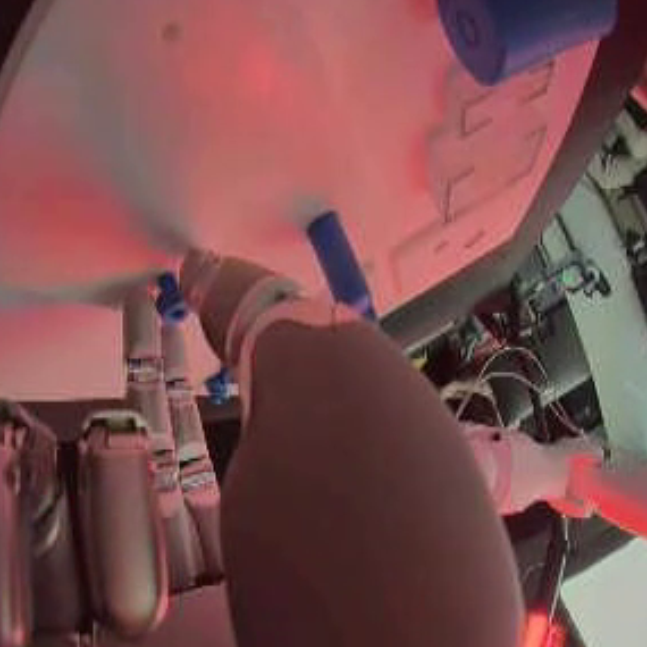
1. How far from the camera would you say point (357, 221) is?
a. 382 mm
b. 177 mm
b.
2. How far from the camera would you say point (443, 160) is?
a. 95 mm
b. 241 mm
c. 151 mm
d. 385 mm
c.
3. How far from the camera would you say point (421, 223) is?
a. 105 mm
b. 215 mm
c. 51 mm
b.
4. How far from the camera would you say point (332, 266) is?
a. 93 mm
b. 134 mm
b.
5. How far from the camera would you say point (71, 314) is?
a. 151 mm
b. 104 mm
b.
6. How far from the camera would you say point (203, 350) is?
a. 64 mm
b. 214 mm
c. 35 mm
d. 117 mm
b.
